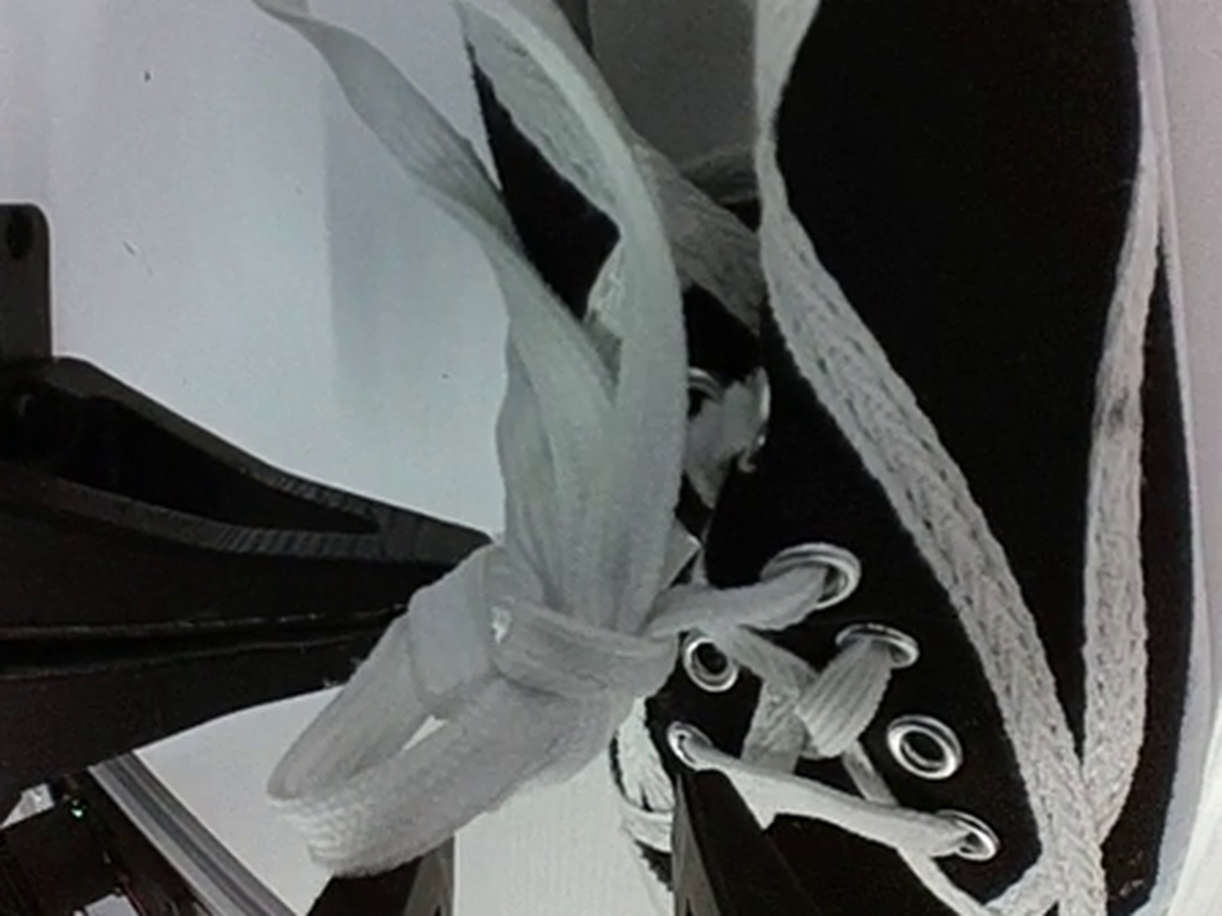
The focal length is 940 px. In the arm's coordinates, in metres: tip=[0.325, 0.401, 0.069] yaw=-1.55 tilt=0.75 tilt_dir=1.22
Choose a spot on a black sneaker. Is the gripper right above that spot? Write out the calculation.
Black sneaker: at (971, 88)
Going straight down, the gripper lands at: (693, 712)
Offset right in the picture ≈ 0.033 m
Offset up in the picture ≈ 0.074 m
Picture right, in the arm's axes = (cos(yaw), sin(yaw)) = (cos(-1.55), sin(-1.55)) = (0.021, -1.000)
Picture up, in the arm's axes = (-sin(yaw), cos(yaw)) = (1.000, 0.021)
Move = offset right * picture right + offset up * picture up = 0.033 * (0.021, -1.000) + 0.074 * (1.000, 0.021) = (0.075, -0.031) m
Target = tip + move = (0.325, 0.401) + (0.075, -0.031) = (0.400, 0.370) m
Length of the move = sqrt(0.075^2 + (-0.031)^2) = 0.081 m
Lined up (within 0.02 m)? 0.081 >= 0.02, so no
